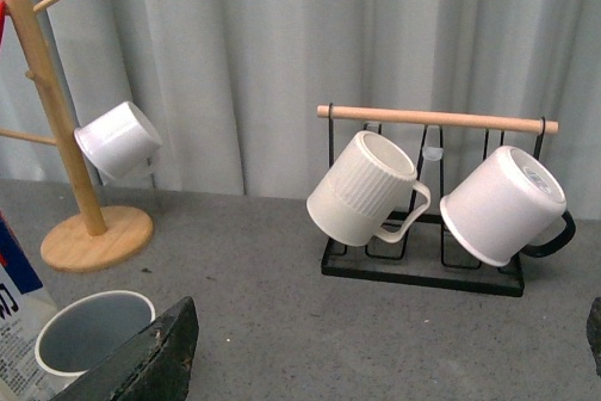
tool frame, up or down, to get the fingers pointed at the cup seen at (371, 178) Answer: Down
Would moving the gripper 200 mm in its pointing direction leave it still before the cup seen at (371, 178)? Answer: Yes
